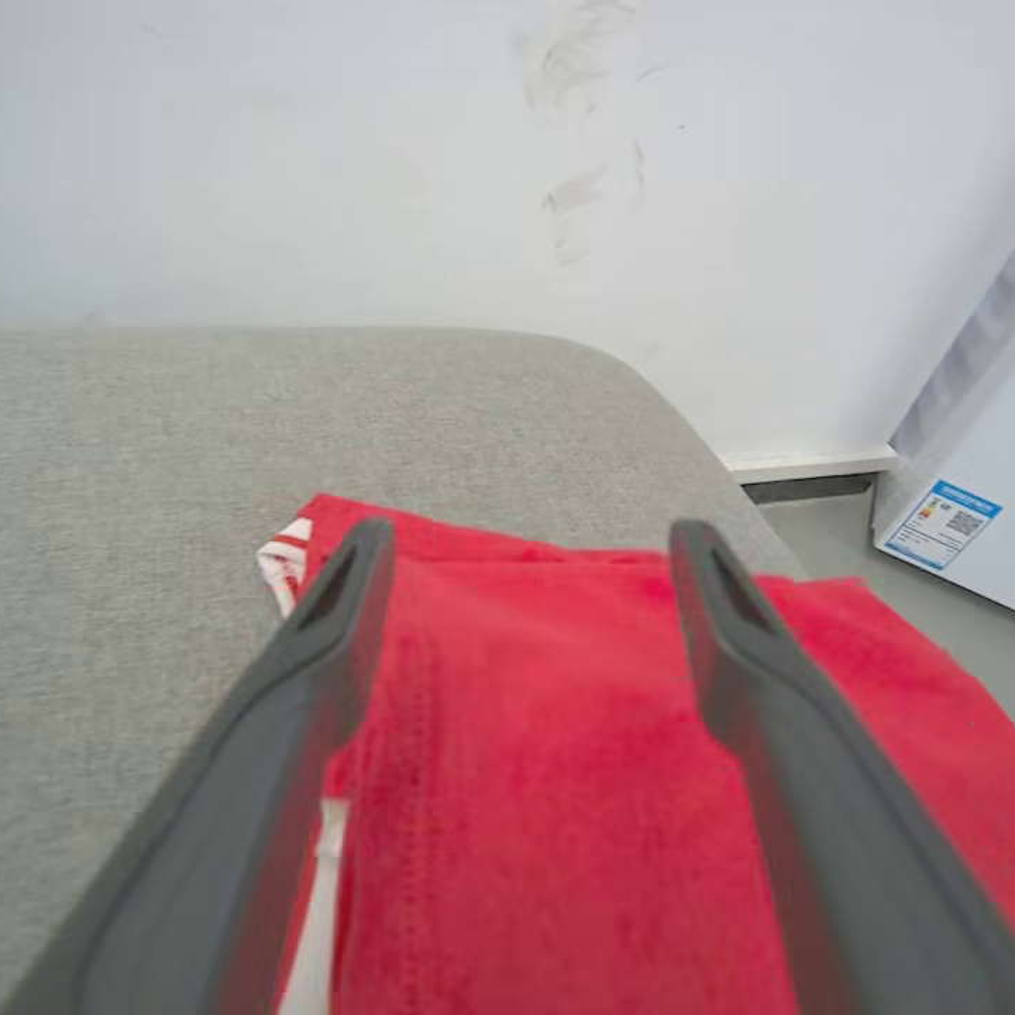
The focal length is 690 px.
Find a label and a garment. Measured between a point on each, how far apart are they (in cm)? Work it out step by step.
Label: at (952, 512), depth ≈ 79.3 cm
Garment: at (551, 854), depth ≈ 14.0 cm
Gap in the image plane ≈ 50.3 cm
Depth gap = 79.3 − 14.0 = 65.3 cm
Straight-line distance = √(gap in the image plane² + depth gap²) = √(50.3² + 65.3²) = 82.4 cm
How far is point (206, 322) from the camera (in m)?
0.507
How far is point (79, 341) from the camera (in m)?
0.316
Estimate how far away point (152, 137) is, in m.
0.424
